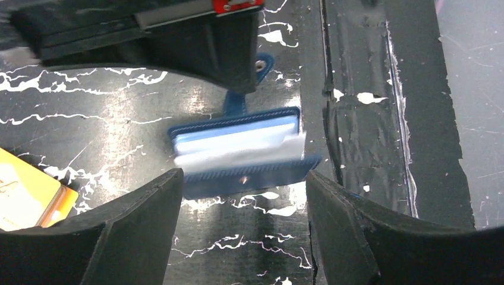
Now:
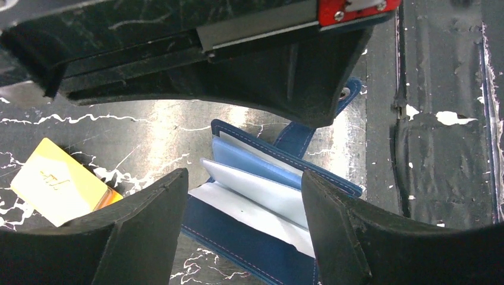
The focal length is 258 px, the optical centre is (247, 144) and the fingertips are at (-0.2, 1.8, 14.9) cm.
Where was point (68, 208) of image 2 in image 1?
[21, 209]
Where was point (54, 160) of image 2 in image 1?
[1, 162]
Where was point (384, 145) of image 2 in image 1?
[318, 125]
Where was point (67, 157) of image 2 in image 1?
[14, 159]
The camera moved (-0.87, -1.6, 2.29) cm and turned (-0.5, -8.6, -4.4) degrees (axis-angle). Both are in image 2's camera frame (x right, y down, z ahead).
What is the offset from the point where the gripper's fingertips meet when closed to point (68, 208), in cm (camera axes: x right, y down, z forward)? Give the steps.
Same point in image 1: (21, 209)
Lens distortion: small
Corrected for the turn = (21, 209) rotated by (0.5, 8.6, 4.4) degrees = (79, 186)
Shift in y = 186 − 208 = -22 px
Pixels from centre = 186 − 144 = 42 px
Depth = (focal length × move down − pixels from centre × move ahead) ÷ shift = (258 × (-1.6) − 42 × 2.29) ÷ (-22) = (-412.8 − 96.18) ÷ (-22) = -508.98 ÷ (-22) = 23.1 cm
Right of the camera ≈ -16.2 cm
Down from the camera ≈ 5.7 cm
From the fingertips = (right, down, depth) − fingertips = (-16.2, 5.7, 23.1) − (-0.2, 1.8, 14.9) = (-16.0, 3.9, 8.2) cm
Between the fingers? no
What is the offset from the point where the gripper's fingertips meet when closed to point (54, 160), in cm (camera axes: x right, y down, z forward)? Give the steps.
Same point in image 1: (1, 162)
Lens distortion: small
Corrected for the turn = (1, 162) rotated by (0.5, 8.6, 4.4) degrees = (66, 142)
Shift in y = 142 − 160 = -18 px
Pixels from centre = 142 − 144 = -2 px
Depth = (focal length × move down − pixels from centre × move ahead) ÷ shift = (258 × (-1.6) − (-2) × 2.29) ÷ (-18) = (-412.8 − (-4.58)) ÷ (-18) = -408.22 ÷ (-18) = 22.7 cm
Right of the camera ≈ -17.2 cm
Down from the camera ≈ 1.3 cm
From the fingertips = (right, down, depth) − fingertips = (-17.2, 1.3, 22.7) − (-0.2, 1.8, 14.9) = (-17.0, -0.5, 7.8) cm
Between the fingers? no
